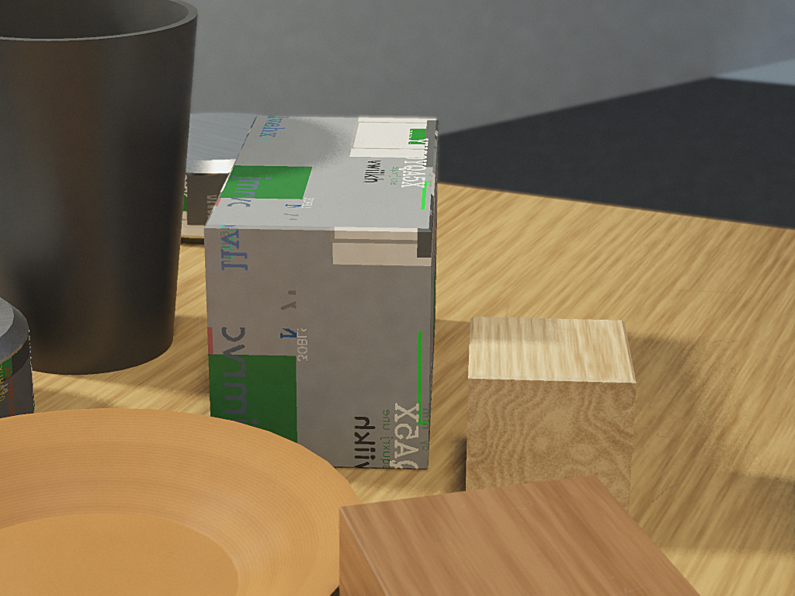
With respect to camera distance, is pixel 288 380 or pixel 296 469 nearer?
pixel 296 469

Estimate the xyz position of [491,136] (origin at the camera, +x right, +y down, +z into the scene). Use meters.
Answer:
(0.244, -0.417, 4.420)

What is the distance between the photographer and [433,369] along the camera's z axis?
1.859 ft

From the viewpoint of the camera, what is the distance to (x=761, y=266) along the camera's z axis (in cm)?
66.6

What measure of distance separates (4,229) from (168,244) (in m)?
0.053

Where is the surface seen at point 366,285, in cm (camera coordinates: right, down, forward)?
(-0.9, -0.3, 47.6)

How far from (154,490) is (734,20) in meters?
4.814

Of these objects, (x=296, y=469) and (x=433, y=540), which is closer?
(x=433, y=540)

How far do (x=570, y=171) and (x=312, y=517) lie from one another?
3.736 meters

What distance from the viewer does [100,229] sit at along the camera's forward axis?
53.9 cm

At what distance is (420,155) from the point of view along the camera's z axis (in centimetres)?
54.0

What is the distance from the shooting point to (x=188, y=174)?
0.673 m

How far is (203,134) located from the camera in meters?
0.711

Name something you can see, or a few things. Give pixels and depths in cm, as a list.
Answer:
- cup (94, 175): 53.1 cm

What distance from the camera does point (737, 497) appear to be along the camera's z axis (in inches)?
18.94

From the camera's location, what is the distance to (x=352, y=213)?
48.3cm

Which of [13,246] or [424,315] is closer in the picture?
[424,315]

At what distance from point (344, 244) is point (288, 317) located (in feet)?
0.088
